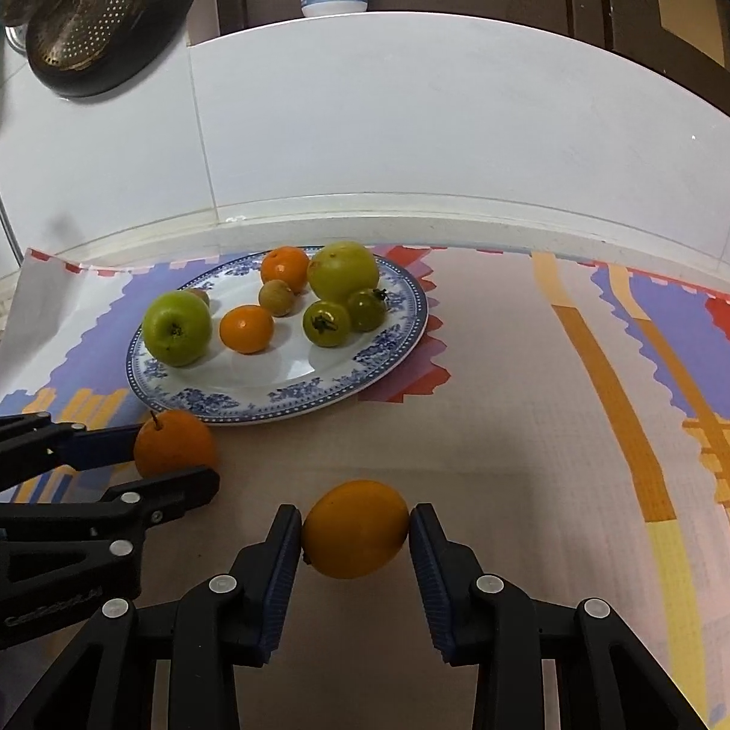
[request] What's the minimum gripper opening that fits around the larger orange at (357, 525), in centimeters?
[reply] about 3.6 centimeters
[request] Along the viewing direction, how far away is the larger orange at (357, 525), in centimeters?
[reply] about 10.9 centimeters
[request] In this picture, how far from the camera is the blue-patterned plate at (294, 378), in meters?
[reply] about 0.210 meters
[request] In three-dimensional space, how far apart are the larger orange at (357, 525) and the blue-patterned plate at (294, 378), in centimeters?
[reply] about 12.0 centimeters
